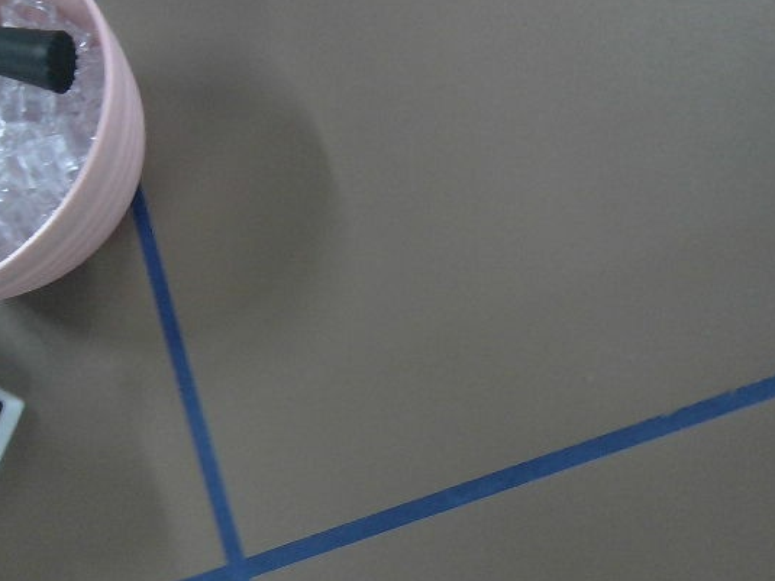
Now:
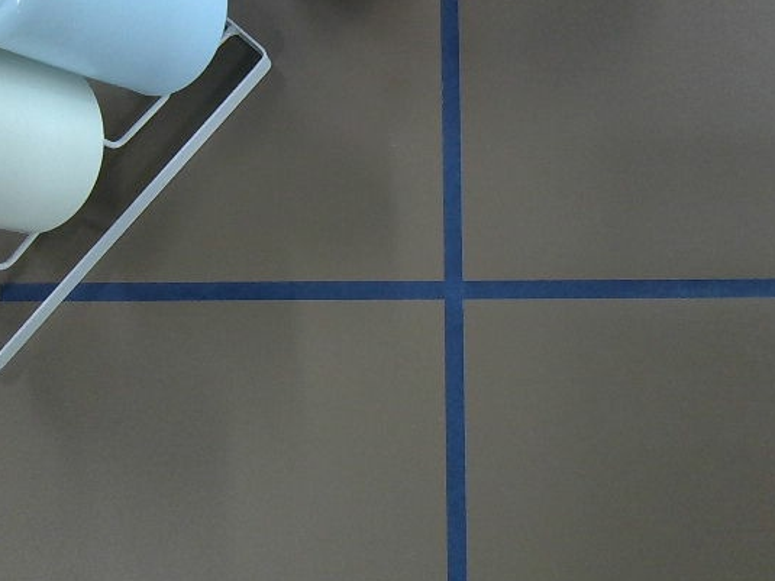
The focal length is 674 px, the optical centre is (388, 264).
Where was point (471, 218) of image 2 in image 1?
[235, 491]
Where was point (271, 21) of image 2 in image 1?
[14, 364]
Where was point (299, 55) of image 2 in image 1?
[44, 388]
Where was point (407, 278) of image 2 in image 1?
[192, 574]
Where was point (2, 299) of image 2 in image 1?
out of view
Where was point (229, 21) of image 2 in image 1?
out of view
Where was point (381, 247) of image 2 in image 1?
[160, 550]
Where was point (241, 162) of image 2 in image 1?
[17, 509]
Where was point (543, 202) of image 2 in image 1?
[298, 452]
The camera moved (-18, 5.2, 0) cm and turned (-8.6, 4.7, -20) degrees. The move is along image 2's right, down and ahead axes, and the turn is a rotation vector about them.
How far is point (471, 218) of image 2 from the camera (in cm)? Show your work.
Same point in image 1: (235, 491)
Lens distortion: small
With the camera's turn undone = (235, 491) rotated by (8.6, -4.7, 20) degrees = (131, 315)
Shift in x = 131 - 471 = -340 px
Pixels from centre = 131 - 388 = -257 px
Depth = (focal length * move right - pixels from centre * move ahead) / shift = (674 * (-18) - (-257) * 0) / (-340) = (-12132 - 0) / (-340) = -12132 / (-340) = 35.7 cm
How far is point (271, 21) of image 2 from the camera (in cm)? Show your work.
Same point in image 1: (14, 364)
Lens distortion: small
With the camera's turn undone = (14, 364) rotated by (8.6, -4.7, 20) degrees = (-57, 116)
Shift in x = -57 - 271 = -328 px
Pixels from centre = -57 - 388 = -445 px
Depth = (focal length * move right - pixels from centre * move ahead) / shift = (674 * (-18) - (-445) * 0) / (-328) = (-12132 - 0) / (-328) = -12132 / (-328) = 37.0 cm
